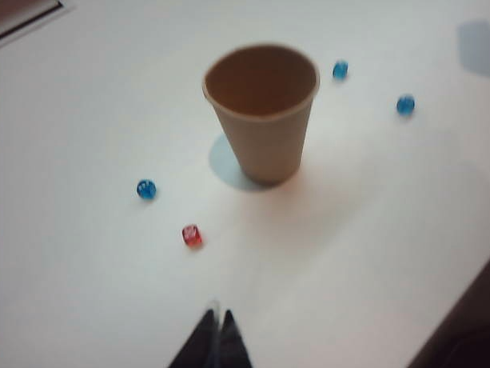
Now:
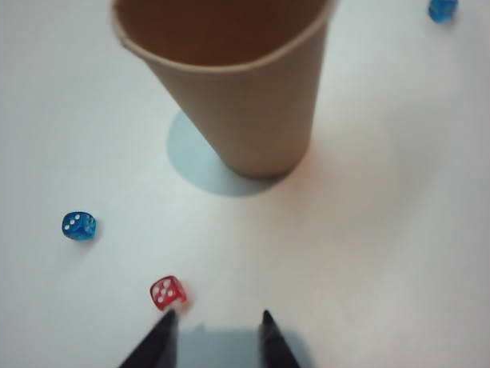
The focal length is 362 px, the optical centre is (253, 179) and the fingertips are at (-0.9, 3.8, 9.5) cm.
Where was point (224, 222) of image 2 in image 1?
[235, 204]
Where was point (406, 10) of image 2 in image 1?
[382, 103]
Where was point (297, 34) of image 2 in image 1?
[294, 106]
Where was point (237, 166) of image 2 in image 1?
[250, 174]
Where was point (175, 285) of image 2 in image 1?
[197, 230]
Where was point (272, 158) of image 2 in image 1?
[271, 170]
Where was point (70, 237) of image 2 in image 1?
[140, 194]
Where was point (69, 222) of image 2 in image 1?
[141, 185]
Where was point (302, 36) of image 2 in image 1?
[297, 107]
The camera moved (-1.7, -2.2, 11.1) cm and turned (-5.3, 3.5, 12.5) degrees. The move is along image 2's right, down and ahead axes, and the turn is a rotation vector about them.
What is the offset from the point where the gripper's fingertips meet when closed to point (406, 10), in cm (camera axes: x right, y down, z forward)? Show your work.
In image 1: (382, 103)
Lens distortion: small
With the camera's turn undone = (382, 103) rotated by (5.3, -3.5, -12.5) degrees = (338, 45)
Parallax in x = 338 - 406 = -68 px
Pixels from centre = 338 - 253 = 85 px
Depth = (focal length * move right - pixels from centre * move ahead) / parallax = (362 * (-1.7) - 85 * 11.1) / (-68) = (-615.4 - 943.5) / (-68) = -1558.9 / (-68) = 22.9 cm
Right of the camera = (x - centre x) * depth / focal length = (406 - 253) * 22.9 / 362 = 9.7 cm
Down from the camera = (y - centre y) * depth / focal length = (10 - 179) * 22.9 / 362 = -10.7 cm
From the fingertips = (right, down, depth) - fingertips = (9.7, -10.7, 22.9) - (-0.9, 3.8, 9.5) = (10.6, -14.5, 13.4) cm
Would closing now pinch that exact spot? no
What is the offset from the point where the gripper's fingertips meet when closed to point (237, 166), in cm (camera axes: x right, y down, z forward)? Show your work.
In image 1: (250, 174)
Lens distortion: small
With the camera's turn undone = (250, 174) rotated by (5.3, -3.5, -12.5) degrees = (223, 144)
Parallax in y = 144 - 166 = -22 px
Pixels from centre = 144 - 179 = -35 px
Depth = (focal length * move down - pixels from centre * move ahead) / parallax = (362 * (-2.2) - (-35) * 11.1) / (-22) = (-796.4 - (-388.5)) / (-22) = -407.9 / (-22) = 18.5 cm
Right of the camera = (x - centre x) * depth / focal length = (237 - 253) * 18.5 / 362 = -0.8 cm
Down from the camera = (y - centre y) * depth / focal length = (166 - 179) * 18.5 / 362 = -0.7 cm
From the fingertips = (right, down, depth) - fingertips = (-0.8, -0.7, 18.5) - (-0.9, 3.8, 9.5) = (0.1, -4.5, 9.0) cm
Would closing now pinch that exact spot? no
